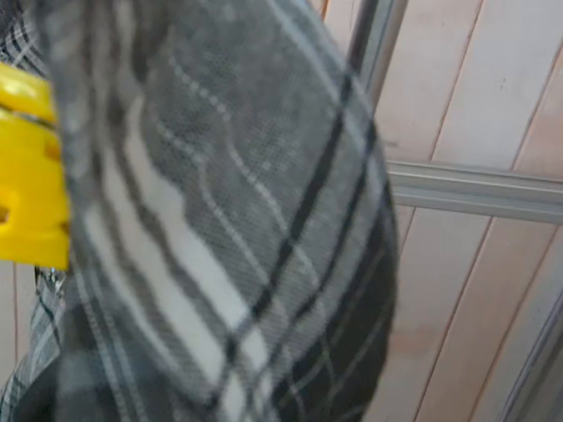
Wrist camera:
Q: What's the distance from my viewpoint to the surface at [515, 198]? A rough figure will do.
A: roughly 54 cm
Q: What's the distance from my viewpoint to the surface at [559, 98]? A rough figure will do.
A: roughly 54 cm
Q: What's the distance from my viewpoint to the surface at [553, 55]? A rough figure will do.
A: roughly 52 cm
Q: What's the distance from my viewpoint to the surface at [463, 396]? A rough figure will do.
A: roughly 70 cm
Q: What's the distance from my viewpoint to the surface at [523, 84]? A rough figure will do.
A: roughly 53 cm
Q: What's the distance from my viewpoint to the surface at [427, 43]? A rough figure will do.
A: roughly 50 cm
